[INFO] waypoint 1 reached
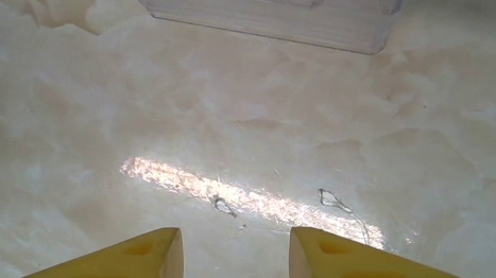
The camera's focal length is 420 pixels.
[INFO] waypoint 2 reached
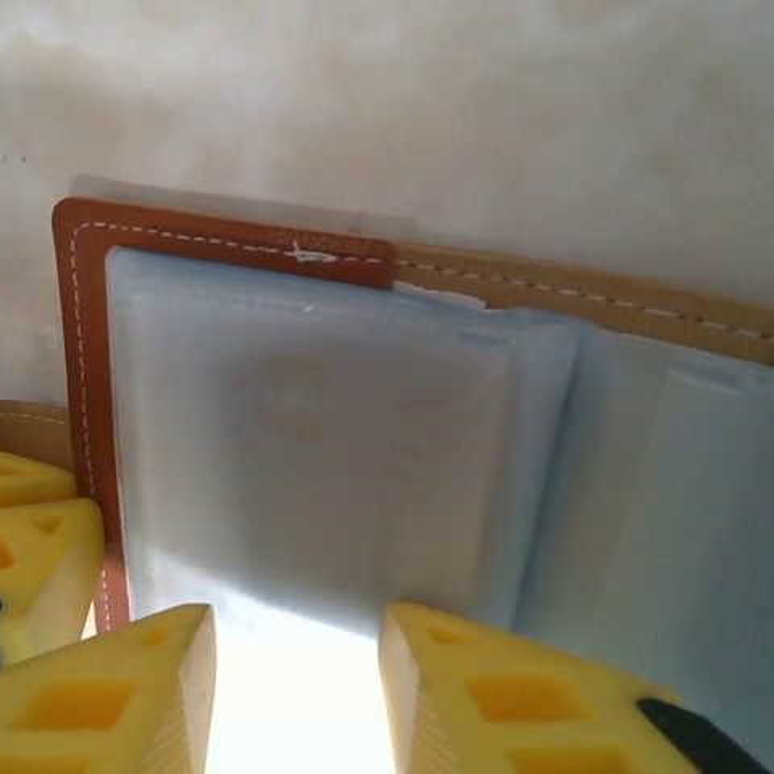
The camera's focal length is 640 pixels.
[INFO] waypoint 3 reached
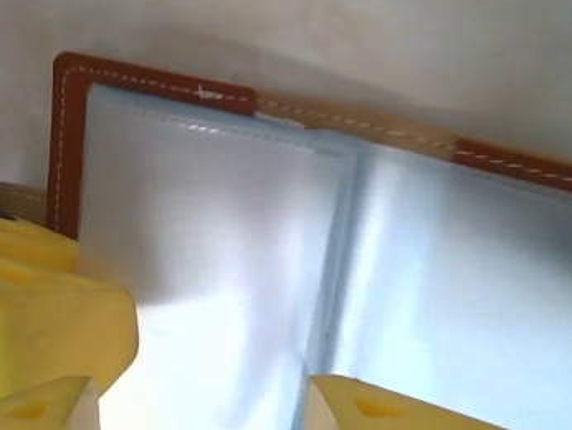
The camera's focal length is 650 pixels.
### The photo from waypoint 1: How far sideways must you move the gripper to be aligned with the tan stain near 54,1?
3.5 inches to the left

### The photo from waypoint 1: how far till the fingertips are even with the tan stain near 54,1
5.5 inches

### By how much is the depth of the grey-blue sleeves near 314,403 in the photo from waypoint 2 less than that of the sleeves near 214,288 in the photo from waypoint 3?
2.6 inches

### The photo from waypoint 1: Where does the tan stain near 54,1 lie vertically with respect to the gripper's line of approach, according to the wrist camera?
0.8 inches up

